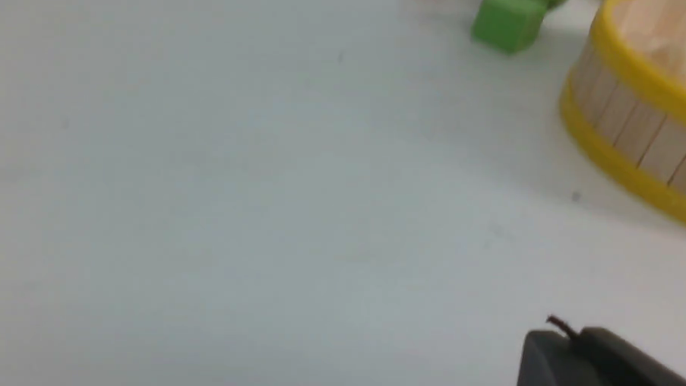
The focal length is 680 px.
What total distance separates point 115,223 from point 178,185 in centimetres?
3.9

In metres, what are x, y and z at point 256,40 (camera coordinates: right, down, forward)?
(-0.058, -0.101, 0.456)

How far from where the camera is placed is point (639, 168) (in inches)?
14.83

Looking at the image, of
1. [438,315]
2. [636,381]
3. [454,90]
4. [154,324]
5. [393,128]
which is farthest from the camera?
[454,90]

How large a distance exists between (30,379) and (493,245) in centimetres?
20.7

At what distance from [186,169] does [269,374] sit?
0.127m

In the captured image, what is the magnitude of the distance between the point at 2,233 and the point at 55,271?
0.033m

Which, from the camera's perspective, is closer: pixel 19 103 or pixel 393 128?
pixel 19 103

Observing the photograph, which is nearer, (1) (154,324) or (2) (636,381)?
(2) (636,381)

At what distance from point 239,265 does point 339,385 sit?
0.229 ft

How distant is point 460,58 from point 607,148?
13.2 centimetres

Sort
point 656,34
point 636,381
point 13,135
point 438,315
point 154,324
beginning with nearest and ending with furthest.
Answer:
point 636,381, point 154,324, point 438,315, point 13,135, point 656,34

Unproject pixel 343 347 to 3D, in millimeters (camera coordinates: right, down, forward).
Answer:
(0, 59, 262)

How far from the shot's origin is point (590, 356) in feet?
0.348

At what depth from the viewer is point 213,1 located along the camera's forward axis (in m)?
0.493

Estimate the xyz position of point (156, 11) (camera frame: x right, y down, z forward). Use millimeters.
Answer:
(-127, -125, 467)

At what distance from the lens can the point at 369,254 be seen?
1.007 ft

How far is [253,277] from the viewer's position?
28.3 cm

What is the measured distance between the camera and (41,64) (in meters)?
0.388

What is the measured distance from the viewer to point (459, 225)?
335 millimetres

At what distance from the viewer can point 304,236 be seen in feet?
1.012

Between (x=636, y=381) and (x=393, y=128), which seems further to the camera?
(x=393, y=128)

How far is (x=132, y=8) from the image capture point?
46.3cm
